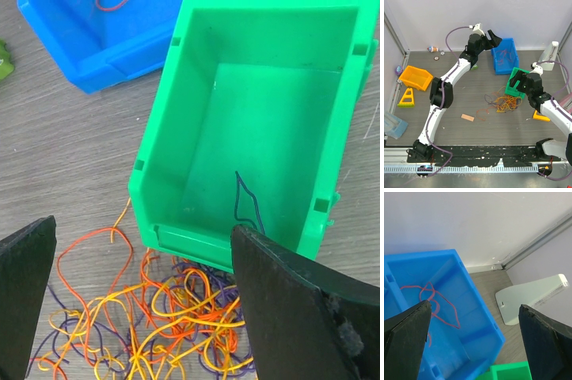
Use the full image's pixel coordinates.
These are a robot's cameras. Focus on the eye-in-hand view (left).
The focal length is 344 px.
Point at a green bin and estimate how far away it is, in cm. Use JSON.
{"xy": [159, 143], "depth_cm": 23.7}
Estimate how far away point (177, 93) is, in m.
0.243
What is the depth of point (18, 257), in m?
0.109
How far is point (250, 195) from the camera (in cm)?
27.4
